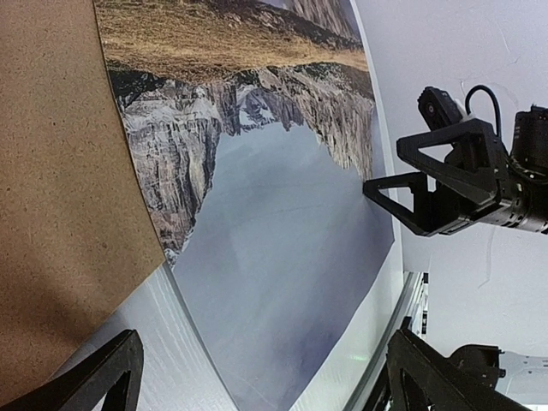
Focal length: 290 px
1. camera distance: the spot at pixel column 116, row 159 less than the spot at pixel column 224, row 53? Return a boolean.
true
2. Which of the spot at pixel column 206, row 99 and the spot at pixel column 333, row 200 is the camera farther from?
Depth comparison of the spot at pixel column 206, row 99 and the spot at pixel column 333, row 200: the farther is the spot at pixel column 333, row 200.
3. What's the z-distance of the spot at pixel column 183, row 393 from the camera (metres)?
The picture puts the spot at pixel column 183, row 393 at a depth of 0.11 m.
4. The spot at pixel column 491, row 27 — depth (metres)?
The camera sees the spot at pixel column 491, row 27 at a depth of 0.25 m.
